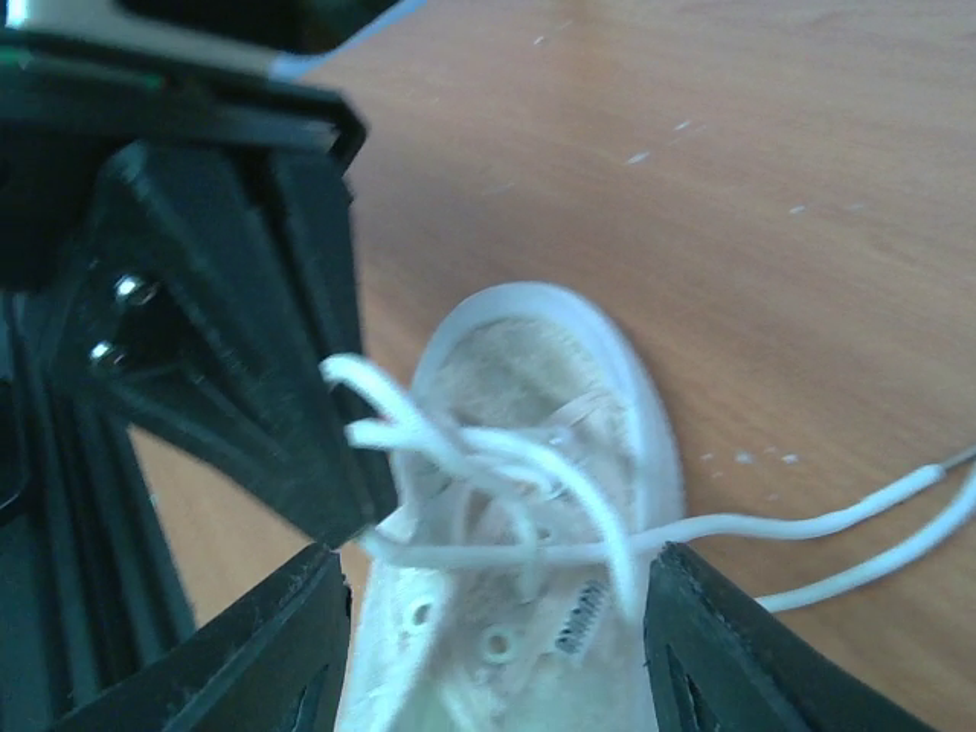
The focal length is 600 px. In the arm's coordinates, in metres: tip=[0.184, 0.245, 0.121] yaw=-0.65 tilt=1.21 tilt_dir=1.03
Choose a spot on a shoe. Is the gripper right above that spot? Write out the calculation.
Shoe: pixel (546, 641)
Spot straight below the gripper: (562, 683)
Offset right in the image ≈ -0.002 m
Offset up in the image ≈ 0.008 m
Image right, in the arm's axes = (cos(yaw), sin(yaw)) = (cos(-0.65), sin(-0.65)) = (0.796, -0.605)
Image up, in the arm's axes = (-sin(yaw), cos(yaw)) = (0.605, 0.796)
Move = offset right × image right + offset up × image up = -0.002 × (0.796, -0.605) + 0.008 × (0.605, 0.796) = (0.003, 0.008) m
New position = tip + move = (0.184, 0.245) + (0.003, 0.008) = (0.187, 0.253) m
Distance to move = √(0.003² + 0.008²) = 0.009 m
Lined up (within 0.02 m)? 0.009 < 0.02, so yes
